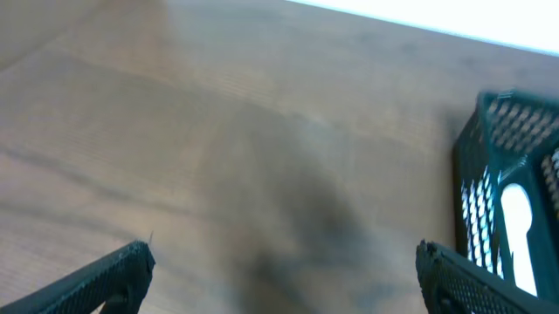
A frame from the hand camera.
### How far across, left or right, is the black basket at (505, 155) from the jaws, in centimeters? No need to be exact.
30 right

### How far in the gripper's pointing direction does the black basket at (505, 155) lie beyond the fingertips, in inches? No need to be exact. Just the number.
11

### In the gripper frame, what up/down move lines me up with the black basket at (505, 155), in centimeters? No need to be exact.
9 down

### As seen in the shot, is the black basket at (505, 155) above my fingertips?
yes

